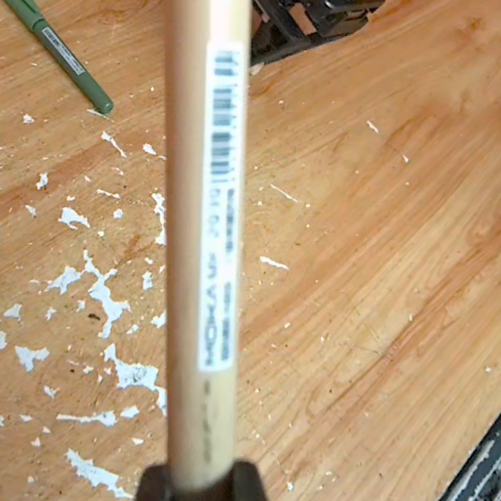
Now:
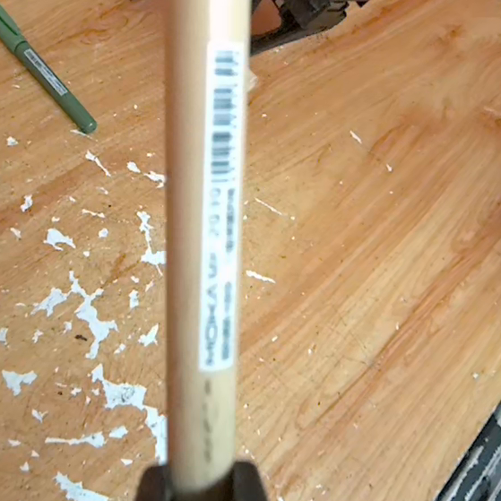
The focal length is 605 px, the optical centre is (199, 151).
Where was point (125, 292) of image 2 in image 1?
[138, 273]
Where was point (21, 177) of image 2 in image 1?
[36, 154]
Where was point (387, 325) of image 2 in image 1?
[400, 316]
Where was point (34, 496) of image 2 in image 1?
[45, 472]
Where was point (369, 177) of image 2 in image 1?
[385, 168]
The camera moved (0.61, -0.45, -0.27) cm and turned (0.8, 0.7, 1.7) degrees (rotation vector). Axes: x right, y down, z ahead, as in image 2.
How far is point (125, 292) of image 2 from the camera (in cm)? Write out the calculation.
Match in image 1: (138, 273)
Lens distortion: small, but non-square pixels can throw off triangulation
Estimated depth ≈ 35.5 cm
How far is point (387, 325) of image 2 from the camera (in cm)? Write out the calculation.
Match in image 1: (400, 316)
Lens distortion: small, but non-square pixels can throw off triangulation
Estimated depth ≈ 38.5 cm
